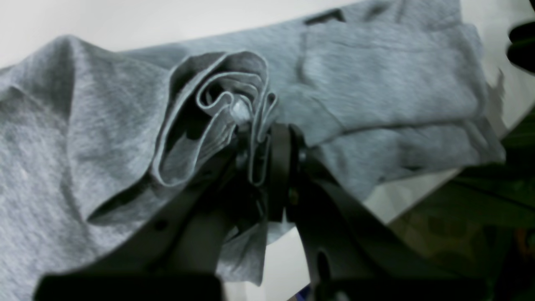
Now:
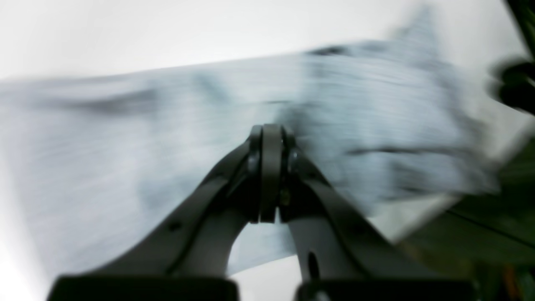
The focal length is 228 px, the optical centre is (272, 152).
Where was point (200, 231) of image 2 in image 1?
on the gripper
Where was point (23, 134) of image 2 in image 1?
out of view
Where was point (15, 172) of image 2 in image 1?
out of view
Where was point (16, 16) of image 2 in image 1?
out of view
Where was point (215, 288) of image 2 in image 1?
on the gripper
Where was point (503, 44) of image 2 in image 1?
out of view
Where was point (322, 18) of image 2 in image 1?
out of view
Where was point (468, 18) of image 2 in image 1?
out of view
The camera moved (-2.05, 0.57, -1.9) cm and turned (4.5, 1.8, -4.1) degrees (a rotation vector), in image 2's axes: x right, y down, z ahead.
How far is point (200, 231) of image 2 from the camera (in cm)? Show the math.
Match in image 1: it moves with the camera, so can't triangulate
Depth by eye ≈ 6.3 cm
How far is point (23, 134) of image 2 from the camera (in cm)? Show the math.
Match in image 1: out of view, so can't triangulate
Depth by eye ≈ 14.2 cm
